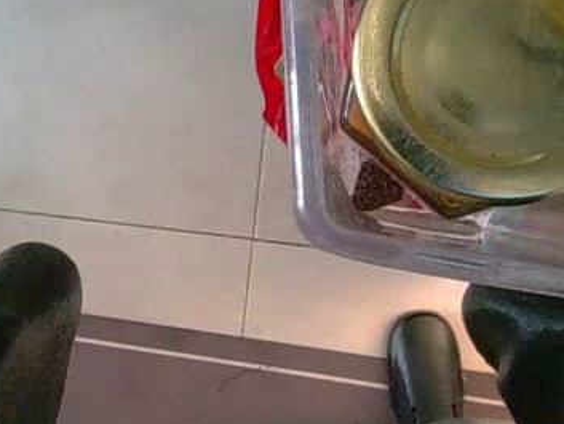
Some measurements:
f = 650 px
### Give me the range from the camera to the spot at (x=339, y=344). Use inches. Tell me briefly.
25.4 in or so.

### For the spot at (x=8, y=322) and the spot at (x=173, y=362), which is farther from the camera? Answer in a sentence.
That's the spot at (x=173, y=362).

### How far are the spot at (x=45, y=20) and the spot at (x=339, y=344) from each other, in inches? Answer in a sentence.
The distance is about 17.4 in.

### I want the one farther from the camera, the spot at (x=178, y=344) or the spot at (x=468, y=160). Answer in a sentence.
The more distant is the spot at (x=178, y=344).

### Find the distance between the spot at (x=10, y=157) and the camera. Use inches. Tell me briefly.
Close to 26.3 in.

